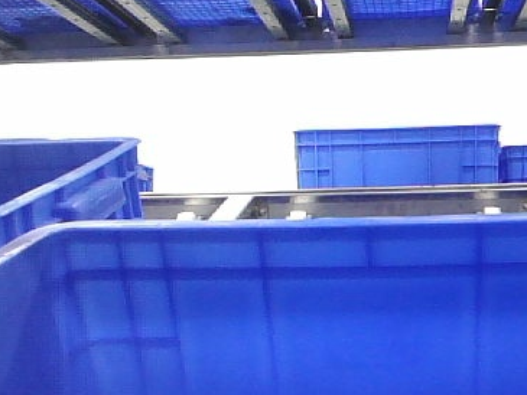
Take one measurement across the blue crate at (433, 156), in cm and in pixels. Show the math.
Real size: about 42.8 cm
Opposite edges: (297, 159), (499, 153)
Size in pixels = sqrt((499 - 297)^2 + (159 - 153)^2) = 202 px
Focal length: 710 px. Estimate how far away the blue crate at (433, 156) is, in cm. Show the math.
Distance = focal length * real size / size in pixels = 710 * 42.8 / 202 = 150.4 cm
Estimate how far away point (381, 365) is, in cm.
48.4
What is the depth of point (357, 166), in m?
1.517
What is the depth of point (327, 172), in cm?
152.2
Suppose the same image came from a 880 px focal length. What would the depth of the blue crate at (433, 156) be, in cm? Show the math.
Distance = focal length * real size / size in pixels = 880 * 42.8 / 202 = 186.5 cm
